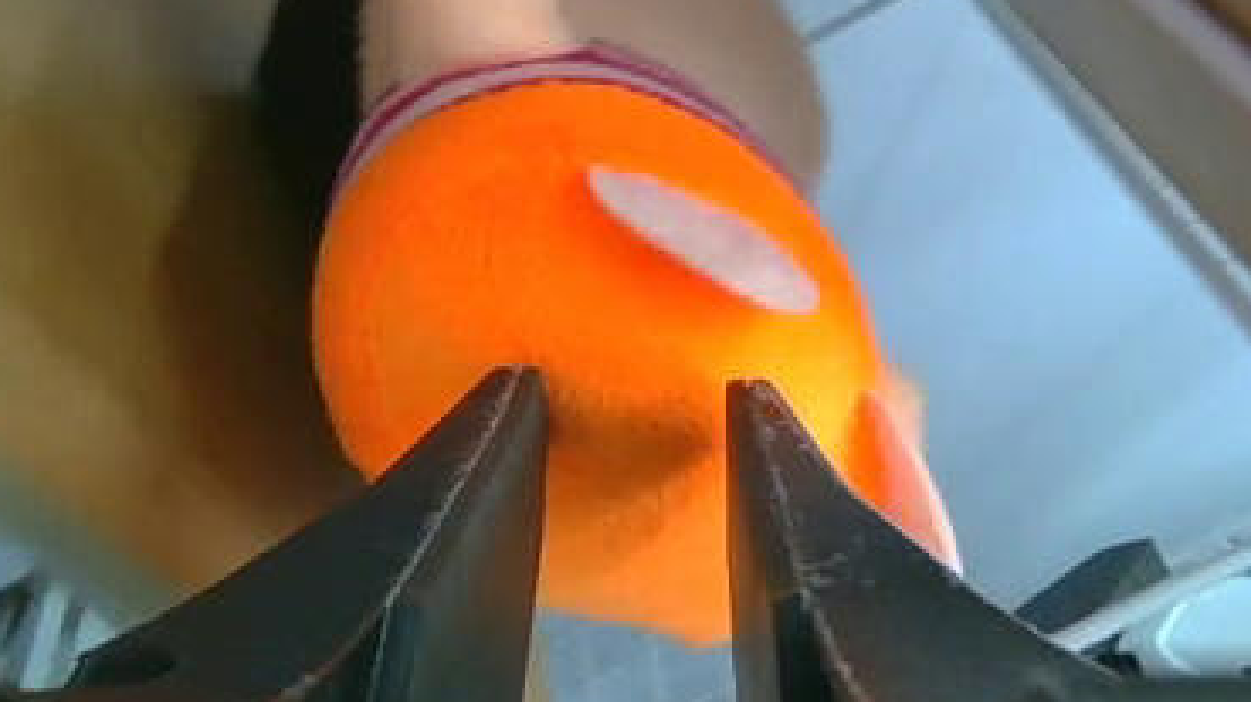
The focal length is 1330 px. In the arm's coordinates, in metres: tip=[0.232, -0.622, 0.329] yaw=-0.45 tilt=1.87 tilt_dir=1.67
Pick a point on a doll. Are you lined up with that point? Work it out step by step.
Doll: at (537, 103)
Going straight down, the gripper lands at: (633, 402)
Gap right in the picture ≈ -0.032 m
Gap up in the picture ≈ 0.031 m
Picture right, in the arm's axes = (cos(yaw), sin(yaw)) = (cos(-0.45), sin(-0.45)) = (0.900, -0.435)
Picture up, in the arm's axes = (-sin(yaw), cos(yaw)) = (0.435, 0.900)
Move = gap right × picture right + gap up × picture up = -0.032 × (0.900, -0.435) + 0.031 × (0.435, 0.900) = (-0.015, 0.042) m
Target = tip + move = (0.232, -0.622) + (-0.015, 0.042) = (0.217, -0.580) m
Length of the move = √((-0.015)² + 0.042²) = 0.045 m
Lined up (within 0.02 m)? 0.045 ≥ 0.02, so no
